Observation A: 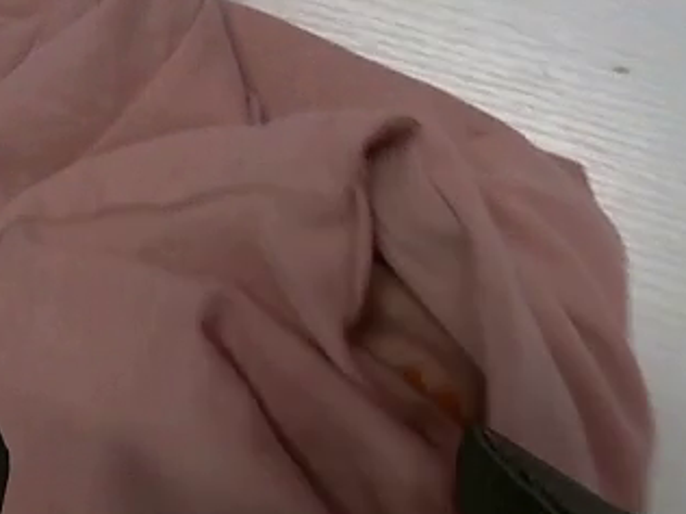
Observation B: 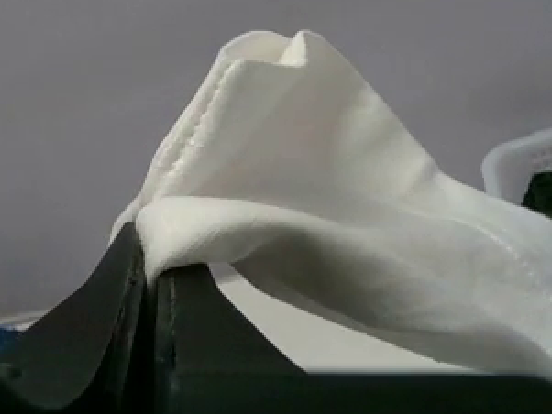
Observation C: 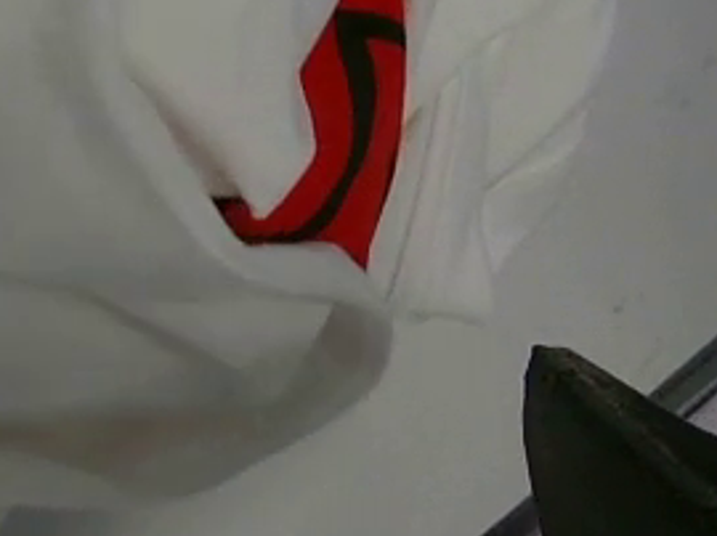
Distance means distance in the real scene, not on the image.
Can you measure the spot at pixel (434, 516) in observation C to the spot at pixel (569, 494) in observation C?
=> It comes to 8.3 inches.
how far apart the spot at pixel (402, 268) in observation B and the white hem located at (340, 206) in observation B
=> ~0.7 inches
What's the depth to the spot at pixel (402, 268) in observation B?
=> 5.9 inches from the camera.
